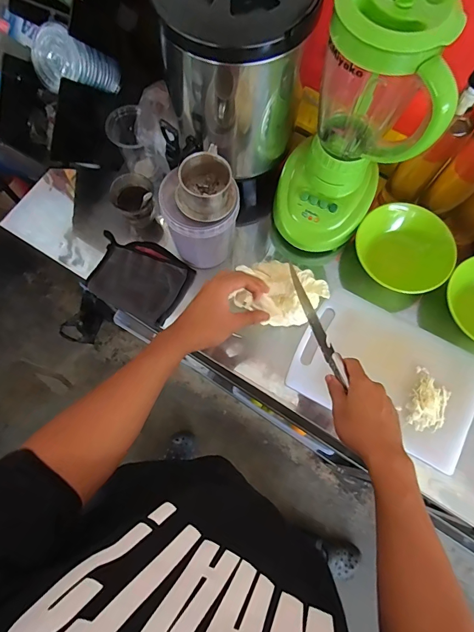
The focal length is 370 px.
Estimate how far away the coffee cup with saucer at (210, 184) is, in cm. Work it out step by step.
Opposite edges: (211, 146), (211, 222)
True span ≈ 11.4 cm
Span in the image = 222 − 146 = 76 px
Distance = focal length × true span ÷ span in the image = 370 × 11.4 ÷ 76 = 55.5 cm
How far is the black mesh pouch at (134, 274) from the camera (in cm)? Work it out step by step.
Opposite edges: (104, 233), (195, 275)
True span ≈ 18.4 cm
Span in the image = √((195 − 104)² + (275 − 233)²) = 100 px
Distance = focal length × true span ÷ span in the image = 370 × 18.4 ÷ 100 = 68.1 cm
